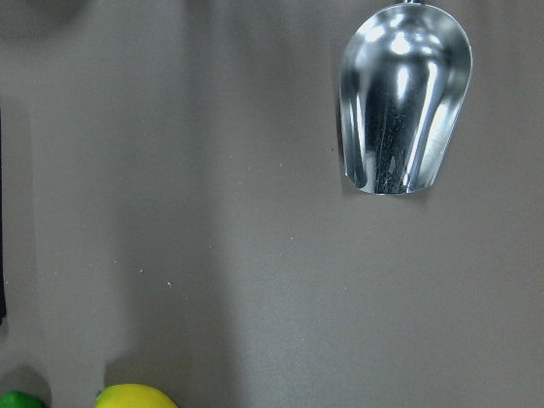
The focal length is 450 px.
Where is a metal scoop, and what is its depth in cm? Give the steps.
Location: (406, 62)
Opposite edges: (345, 52), (464, 91)
Size in pixels = √((464 − 345)² + (91 − 52)²) = 125 px
Real size ≈ 9.4 cm
Depth = focal length × real size / size in pixels = 450 × 9.4 / 125 = 33.8 cm
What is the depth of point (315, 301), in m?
0.379
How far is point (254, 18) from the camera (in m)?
0.383
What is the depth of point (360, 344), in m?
0.376
